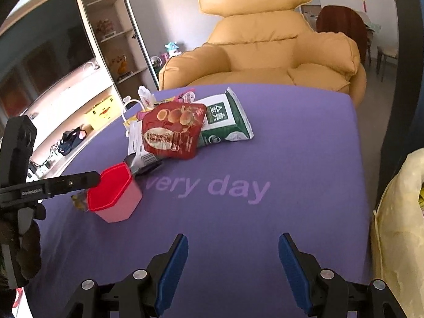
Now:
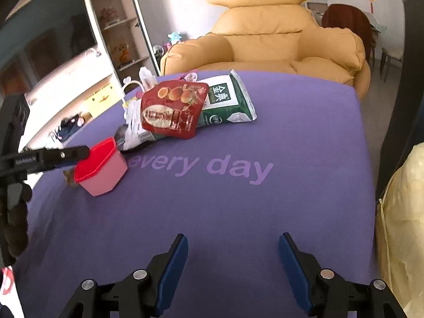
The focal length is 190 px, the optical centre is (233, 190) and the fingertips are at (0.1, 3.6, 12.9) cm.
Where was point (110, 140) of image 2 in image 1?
[120, 166]
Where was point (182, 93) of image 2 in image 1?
[181, 115]
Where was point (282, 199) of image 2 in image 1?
[279, 217]
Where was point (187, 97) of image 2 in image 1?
[186, 119]
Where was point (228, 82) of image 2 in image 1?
[225, 101]
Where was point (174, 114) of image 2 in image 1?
[174, 136]
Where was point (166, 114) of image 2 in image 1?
[166, 137]
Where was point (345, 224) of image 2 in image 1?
[338, 238]
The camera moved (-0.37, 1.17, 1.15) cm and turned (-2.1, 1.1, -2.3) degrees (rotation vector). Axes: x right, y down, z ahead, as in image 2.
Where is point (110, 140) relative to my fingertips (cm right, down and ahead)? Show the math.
Match in image 1: (120, 166)
Lens distortion: too large to triangulate
Depth ≈ 18.3 cm
Right of the camera ≈ -14.4 cm
Down from the camera ≈ -5.8 cm
From the fingertips = (right, down, depth) − fingertips = (-14.4, -5.8, 18.3) − (0.1, 3.6, 12.9) = (-14.5, -9.4, 5.4) cm
Between the fingers? no
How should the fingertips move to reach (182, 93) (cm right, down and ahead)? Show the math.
Match in image 1: (181, 115)
Lens distortion: too large to triangulate
Depth ≈ 19.5 cm
Right of the camera ≈ -5.9 cm
Down from the camera ≈ -11.3 cm
From the fingertips = (right, down, depth) − fingertips = (-5.9, -11.3, 19.5) − (0.1, 3.6, 12.9) = (-6.0, -14.9, 6.6) cm
Between the fingers? no
